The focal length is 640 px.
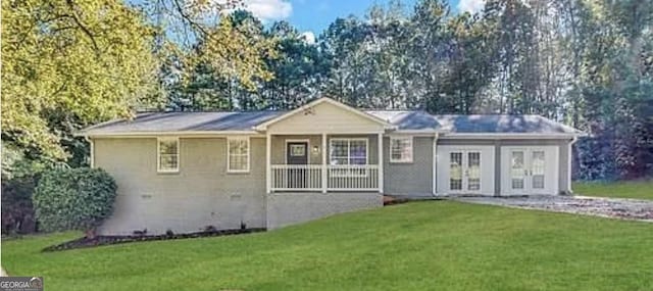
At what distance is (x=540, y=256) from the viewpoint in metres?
8.86

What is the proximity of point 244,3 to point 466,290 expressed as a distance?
14.0 feet

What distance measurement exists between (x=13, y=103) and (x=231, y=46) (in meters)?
4.34

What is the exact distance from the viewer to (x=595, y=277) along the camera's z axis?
24.8 ft

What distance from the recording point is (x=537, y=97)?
100 ft

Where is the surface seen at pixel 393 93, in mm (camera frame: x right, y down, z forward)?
(3261, -2539, 31047)

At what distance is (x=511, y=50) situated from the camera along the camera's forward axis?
30.8 metres

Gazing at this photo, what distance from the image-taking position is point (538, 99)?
30.4 meters

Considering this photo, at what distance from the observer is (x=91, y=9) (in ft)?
23.4

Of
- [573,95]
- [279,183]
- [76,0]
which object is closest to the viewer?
[76,0]

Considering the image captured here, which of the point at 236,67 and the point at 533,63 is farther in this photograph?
the point at 533,63

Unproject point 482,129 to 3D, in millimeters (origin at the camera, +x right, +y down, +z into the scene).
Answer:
(4776, -501, 19531)

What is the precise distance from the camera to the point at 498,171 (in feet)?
62.9

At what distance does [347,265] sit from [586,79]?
23399 millimetres

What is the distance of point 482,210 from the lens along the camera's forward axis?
14227 mm

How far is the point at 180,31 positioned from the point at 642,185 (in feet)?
70.1

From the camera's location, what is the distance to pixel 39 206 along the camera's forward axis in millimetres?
17047

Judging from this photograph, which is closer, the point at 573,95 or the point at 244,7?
the point at 244,7

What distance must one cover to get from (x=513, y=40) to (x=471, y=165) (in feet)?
45.4

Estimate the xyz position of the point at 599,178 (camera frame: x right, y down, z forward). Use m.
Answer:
(11.12, 1.33, 25.92)

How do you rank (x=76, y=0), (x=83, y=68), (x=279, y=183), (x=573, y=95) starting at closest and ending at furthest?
(x=76, y=0)
(x=83, y=68)
(x=279, y=183)
(x=573, y=95)

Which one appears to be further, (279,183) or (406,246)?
(279,183)

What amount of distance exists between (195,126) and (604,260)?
1281 centimetres
